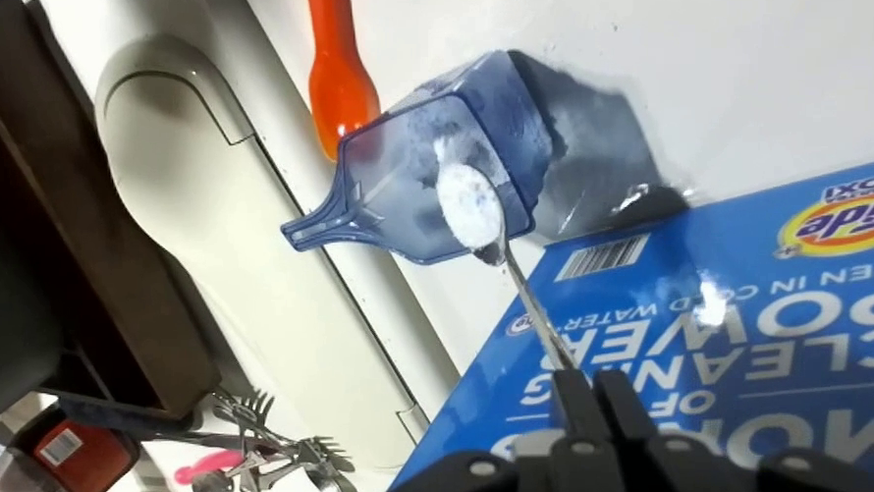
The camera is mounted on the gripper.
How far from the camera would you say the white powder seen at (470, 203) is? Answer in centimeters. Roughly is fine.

27

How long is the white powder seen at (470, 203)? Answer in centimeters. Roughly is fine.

4

